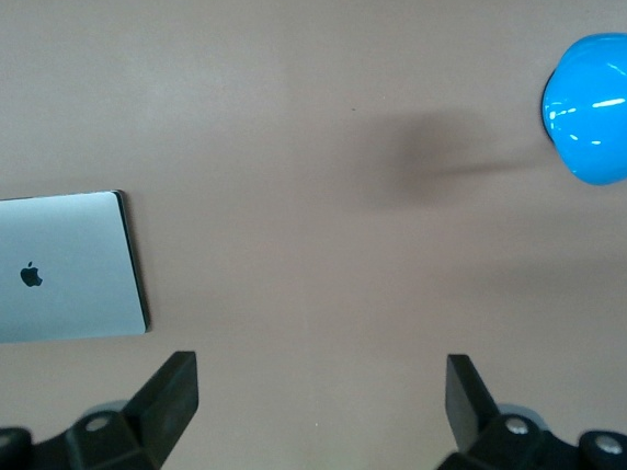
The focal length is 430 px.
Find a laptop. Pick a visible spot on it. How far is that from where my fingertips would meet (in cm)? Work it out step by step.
Where the fingertips would meet: pixel (325, 363), depth: about 16.4 cm
Laptop: pixel (69, 278), depth: about 59.8 cm
Ahead = object depth - fingertip depth = 59.8 - 16.4 = 43.4 cm
Right of the fingertips: about -39.3 cm
Down from the fingertips: about 4.0 cm
Distance = sqrt(ahead^2 + right^2 + down^2) = sqrt(43.4^2 + (-39.3)^2 + 4.0^2) = 58.7 cm
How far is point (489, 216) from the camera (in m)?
0.566
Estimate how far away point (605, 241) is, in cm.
56.5
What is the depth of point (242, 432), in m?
0.641
